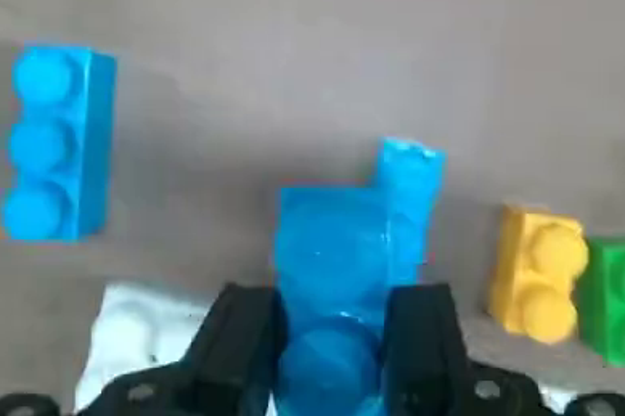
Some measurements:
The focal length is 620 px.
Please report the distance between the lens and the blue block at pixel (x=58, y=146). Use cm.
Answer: About 28.7 centimeters.
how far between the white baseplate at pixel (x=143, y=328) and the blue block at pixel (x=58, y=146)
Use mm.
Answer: About 97 millimeters.
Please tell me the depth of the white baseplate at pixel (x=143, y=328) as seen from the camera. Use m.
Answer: About 0.304 meters.
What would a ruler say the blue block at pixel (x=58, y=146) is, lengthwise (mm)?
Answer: About 91 millimeters.
